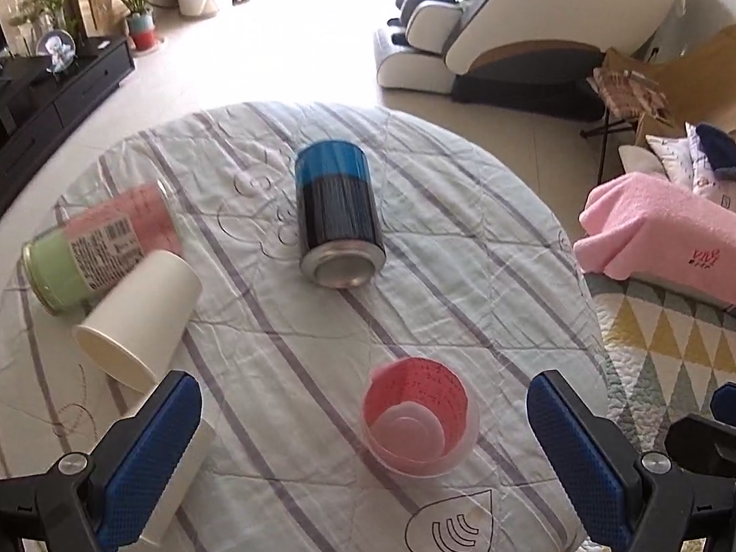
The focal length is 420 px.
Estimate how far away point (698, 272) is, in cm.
69.0
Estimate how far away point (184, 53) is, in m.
1.89
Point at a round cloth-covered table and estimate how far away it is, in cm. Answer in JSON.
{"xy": [494, 244], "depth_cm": 37.0}
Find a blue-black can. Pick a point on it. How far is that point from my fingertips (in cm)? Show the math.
Where the fingertips would meet: at (359, 366), depth ≈ 13.1 cm
Blue-black can: at (340, 217), depth ≈ 30.2 cm
Forward = object depth - fingertip depth = 30.2 - 13.1 = 17.1 cm
Right of the fingertips ≈ -1.4 cm
Down from the fingertips ≈ -6.3 cm
Distance = sqrt(forward^2 + right^2 + down^2) = sqrt(17.1^2 + (-1.4)^2 + (-6.3)^2) = 18.3 cm
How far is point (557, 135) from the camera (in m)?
1.69
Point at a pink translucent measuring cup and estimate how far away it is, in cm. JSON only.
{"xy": [417, 419], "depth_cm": 27.2}
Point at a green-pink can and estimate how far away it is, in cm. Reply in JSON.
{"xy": [103, 244], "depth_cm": 27.3}
